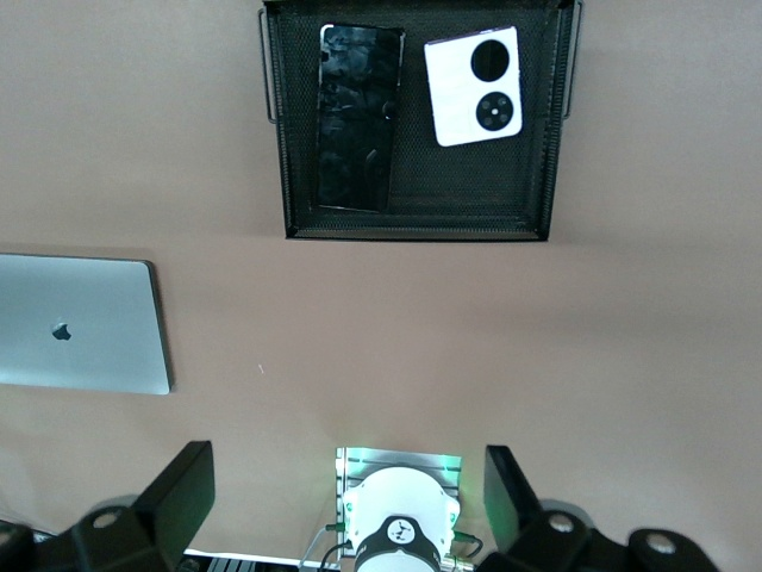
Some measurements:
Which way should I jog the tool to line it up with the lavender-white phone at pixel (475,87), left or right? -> Right, no doubt.
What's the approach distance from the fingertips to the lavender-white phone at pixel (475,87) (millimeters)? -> About 244 mm.
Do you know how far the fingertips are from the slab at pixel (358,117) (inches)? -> It's 12.7 in.
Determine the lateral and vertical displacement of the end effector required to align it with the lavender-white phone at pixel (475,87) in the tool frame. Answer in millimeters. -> Go 90 mm to the right and 200 mm up.
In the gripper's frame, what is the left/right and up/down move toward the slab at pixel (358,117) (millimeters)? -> In the gripper's own frame, pointing the fingers straight at the slab at pixel (358,117) calls for a shift of 9 mm to the left and 181 mm up.
